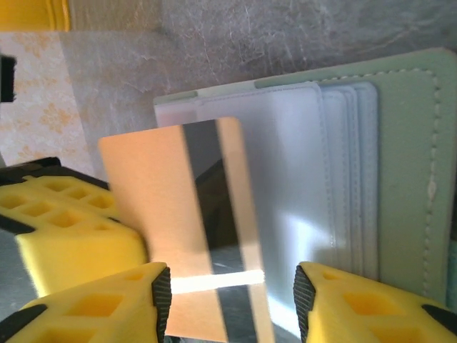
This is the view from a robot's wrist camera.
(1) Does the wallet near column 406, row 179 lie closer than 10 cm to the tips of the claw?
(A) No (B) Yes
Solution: (B)
